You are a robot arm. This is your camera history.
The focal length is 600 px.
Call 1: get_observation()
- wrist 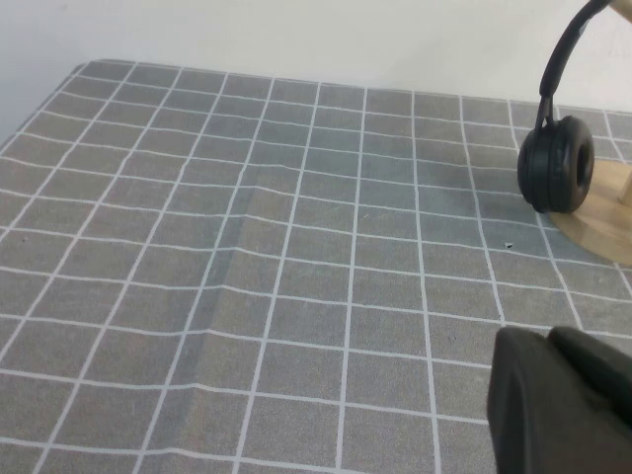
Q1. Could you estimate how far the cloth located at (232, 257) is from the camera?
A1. ~16.4 in.

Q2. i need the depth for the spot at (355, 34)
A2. ~23.1 in.

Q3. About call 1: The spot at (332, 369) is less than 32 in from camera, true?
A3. Yes.

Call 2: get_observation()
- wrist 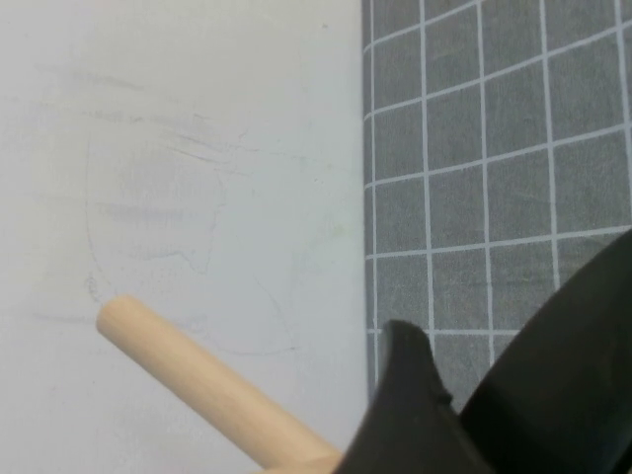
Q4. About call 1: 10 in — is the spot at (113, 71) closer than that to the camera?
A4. No.

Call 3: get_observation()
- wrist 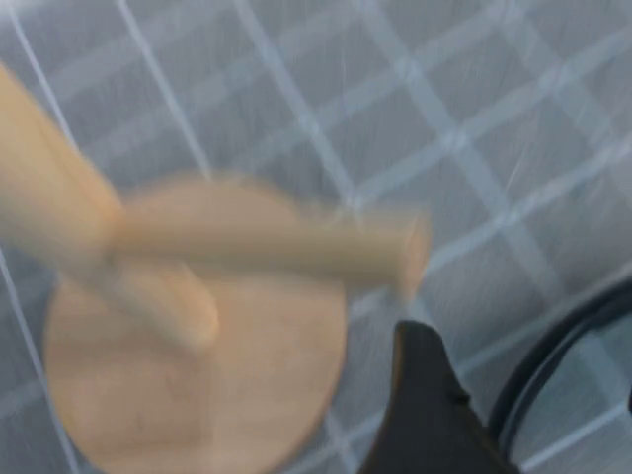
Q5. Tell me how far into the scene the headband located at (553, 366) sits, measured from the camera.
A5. ~8.2 in.

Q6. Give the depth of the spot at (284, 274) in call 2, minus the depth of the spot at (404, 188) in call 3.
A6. 4.6 in.

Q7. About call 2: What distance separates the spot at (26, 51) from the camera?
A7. ~11.0 in.

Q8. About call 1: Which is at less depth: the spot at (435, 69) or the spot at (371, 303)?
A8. The spot at (371, 303).

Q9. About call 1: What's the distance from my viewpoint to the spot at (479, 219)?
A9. ~18.4 in.

